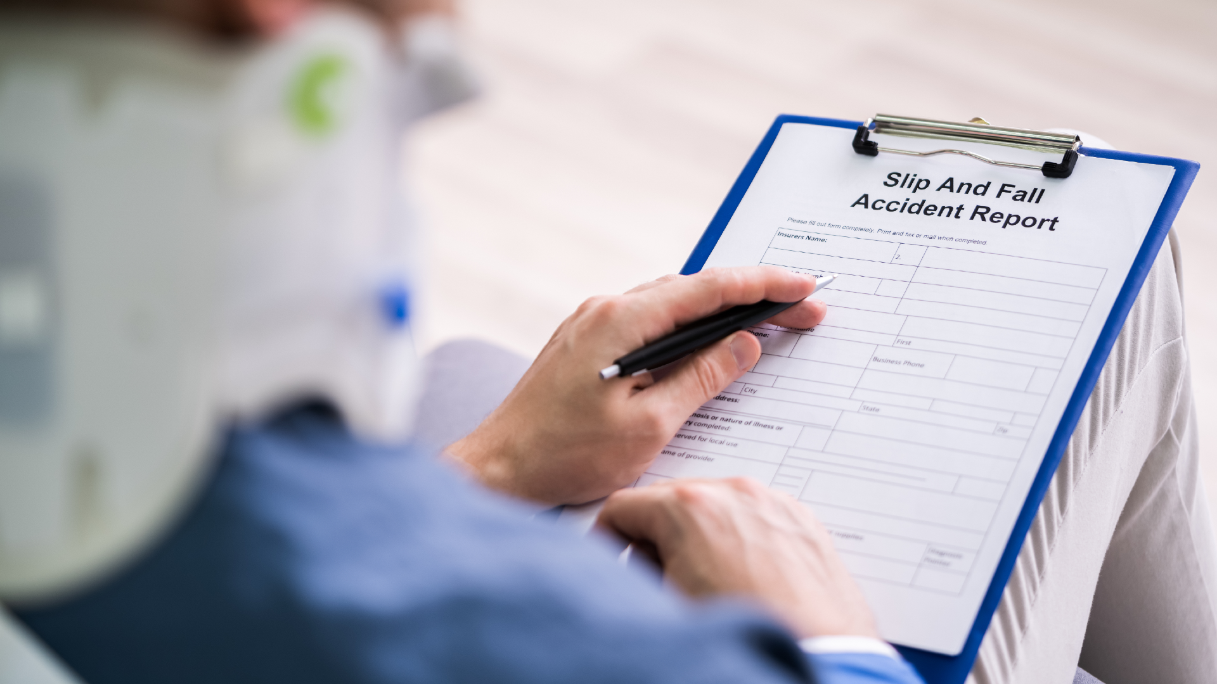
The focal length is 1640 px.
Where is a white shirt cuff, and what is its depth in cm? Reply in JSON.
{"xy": [847, 645], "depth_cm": 69.1}
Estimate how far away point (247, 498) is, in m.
0.56
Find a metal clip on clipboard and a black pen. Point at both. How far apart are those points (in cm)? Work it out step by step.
Metal clip on clipboard: pixel (970, 134), depth ≈ 91.2 cm
Black pen: pixel (700, 335), depth ≈ 83.9 cm
Difference in the image plane ≈ 19.1 cm
Depth difference = 91.2 - 83.9 = 7.3 cm
Straight-line distance = √(difference in the image plane² + depth difference²) = √(19.1² + 7.3²) = 20.4 cm
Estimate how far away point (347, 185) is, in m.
0.56
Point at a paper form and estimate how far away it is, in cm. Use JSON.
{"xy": [918, 353], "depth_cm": 82.4}
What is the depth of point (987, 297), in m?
0.83
